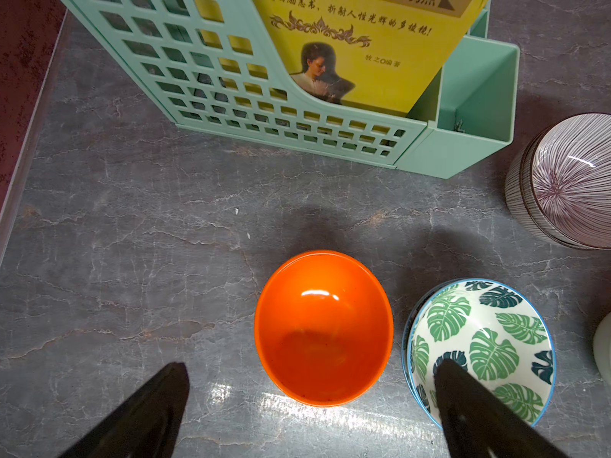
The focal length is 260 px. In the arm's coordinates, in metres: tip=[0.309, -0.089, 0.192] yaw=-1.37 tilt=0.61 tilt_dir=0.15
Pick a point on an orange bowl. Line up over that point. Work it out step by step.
Orange bowl: at (324, 326)
Going straight down, the gripper lands at: (305, 307)
Offset right in the image ≈ 0.018 m
Offset up in the image ≈ -0.017 m
Image right, in the arm's axes = (cos(yaw), sin(yaw)) = (cos(-1.37), sin(-1.37)) = (0.199, -0.980)
Image up, in the arm's axes = (-sin(yaw), cos(yaw)) = (0.980, 0.199)
Move = offset right * image right + offset up * image up = 0.018 * (0.199, -0.980) + (-0.017) * (0.980, 0.199) = (-0.013, -0.021) m
Target = tip + move = (0.309, -0.089) + (-0.013, -0.021) = (0.296, -0.110) m
Distance to move = sqrt((-0.013)^2 + (-0.021)^2) = 0.025 m
Already lined up (within 0.02 m)? 0.025 >= 0.02, so no
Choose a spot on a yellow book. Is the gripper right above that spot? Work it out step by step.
Yellow book: at (364, 53)
Going straight down, the gripper lands at: (305, 307)
Offset right in the image ≈ 0.040 m
Offset up in the image ≈ 0.170 m
Image right, in the arm's axes = (cos(yaw), sin(yaw)) = (cos(-1.37), sin(-1.37)) = (0.199, -0.980)
Image up, in the arm's axes = (-sin(yaw), cos(yaw)) = (0.980, 0.199)
Move = offset right * image right + offset up * image up = 0.040 * (0.199, -0.980) + 0.170 * (0.980, 0.199) = (0.175, -0.005) m
Target = tip + move = (0.309, -0.089) + (0.175, -0.005) = (0.484, -0.094) m
Distance to move = sqrt(0.175^2 + (-0.005)^2) = 0.175 m
Lined up (within 0.02 m)? 0.175 >= 0.02, so no
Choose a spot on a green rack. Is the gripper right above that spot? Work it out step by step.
Green rack: at (237, 96)
Going straight down, the gripper lands at: (305, 307)
Offset right in the image ≈ -0.059 m
Offset up in the image ≈ 0.175 m
Image right, in the arm's axes = (cos(yaw), sin(yaw)) = (cos(-1.37), sin(-1.37)) = (0.199, -0.980)
Image up, in the arm's axes = (-sin(yaw), cos(yaw)) = (0.980, 0.199)
Move = offset right * image right + offset up * image up = -0.059 * (0.199, -0.980) + 0.175 * (0.980, 0.199) = (0.160, 0.093) m
Target = tip + move = (0.309, -0.089) + (0.160, 0.093) = (0.469, 0.004) m
Distance to move = sqrt(0.160^2 + 0.093^2) = 0.185 m
Lined up (within 0.02 m)? 0.185 >= 0.02, so no
